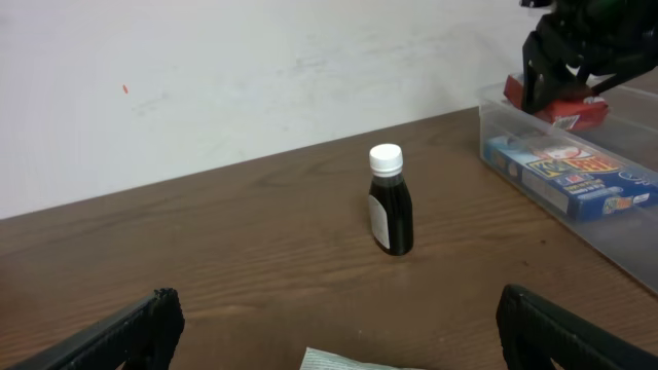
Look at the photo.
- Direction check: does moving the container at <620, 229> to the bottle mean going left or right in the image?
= left
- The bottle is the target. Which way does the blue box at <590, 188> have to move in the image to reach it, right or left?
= left
